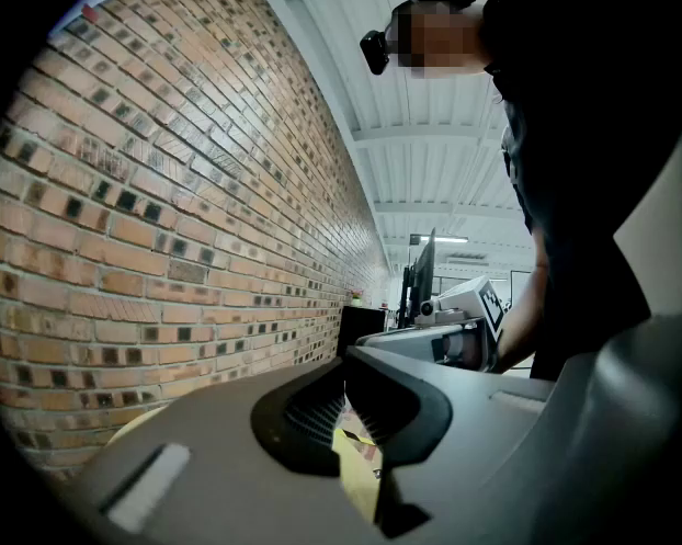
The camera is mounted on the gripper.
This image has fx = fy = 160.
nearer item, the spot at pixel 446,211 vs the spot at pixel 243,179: the spot at pixel 243,179
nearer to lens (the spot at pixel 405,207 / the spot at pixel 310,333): the spot at pixel 310,333
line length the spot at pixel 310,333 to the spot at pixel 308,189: 0.93 meters
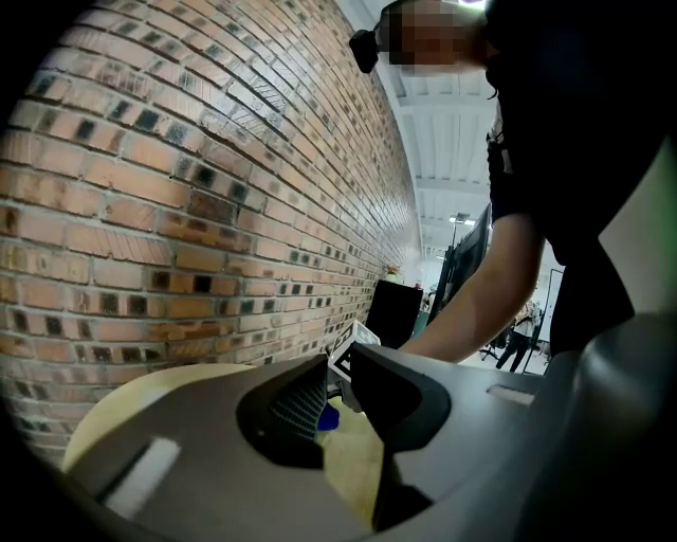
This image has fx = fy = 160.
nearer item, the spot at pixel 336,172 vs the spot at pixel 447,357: the spot at pixel 447,357
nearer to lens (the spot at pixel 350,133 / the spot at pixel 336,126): the spot at pixel 336,126
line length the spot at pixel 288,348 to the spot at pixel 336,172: 0.81 meters
